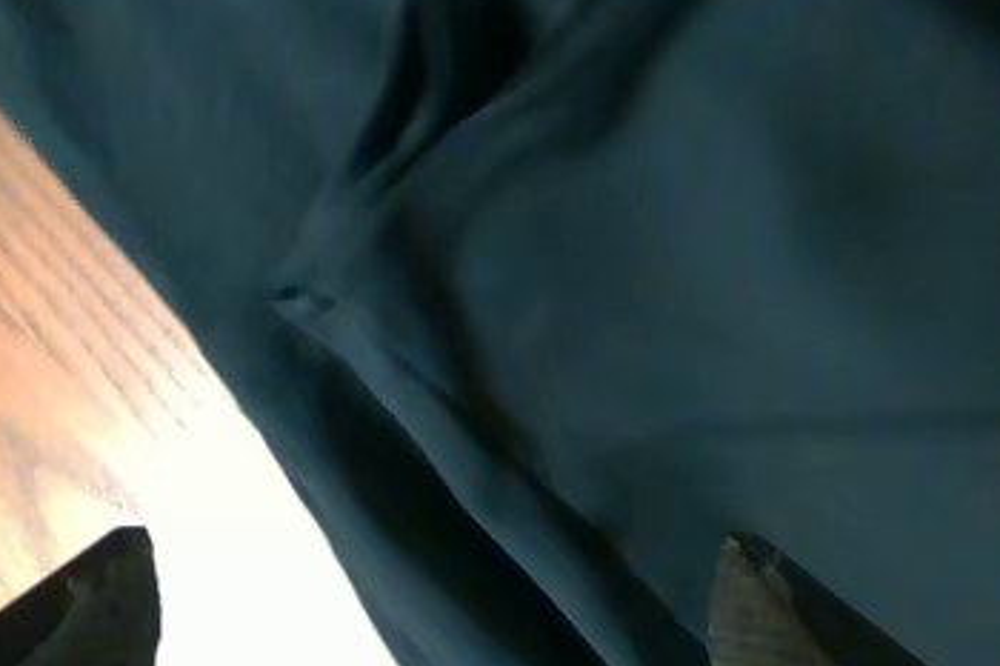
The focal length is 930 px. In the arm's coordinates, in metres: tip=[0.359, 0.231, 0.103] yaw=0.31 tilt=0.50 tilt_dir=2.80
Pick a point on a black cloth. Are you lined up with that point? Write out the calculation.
Black cloth: pixel (690, 152)
Going straight down, the gripper lands at: (653, 364)
Error right in the picture ≈ 0.007 m
Error up in the picture ≈ 0.046 m
Picture right, in the arm's axes = (cos(yaw), sin(yaw)) = (cos(0.31), sin(0.31)) = (0.952, 0.305)
Picture up, in the arm's axes = (-sin(yaw), cos(yaw)) = (-0.305, 0.952)
Move = error right × picture right + error up × picture up = 0.007 × (0.952, 0.305) + 0.046 × (-0.305, 0.952) = (-0.007, 0.046) m
New position = tip + move = (0.359, 0.231) + (-0.007, 0.046) = (0.352, 0.277) m
Length of the move = √((-0.007)² + 0.046²) = 0.047 m
Lined up (within 0.02 m)? 0.047 ≥ 0.02, so no
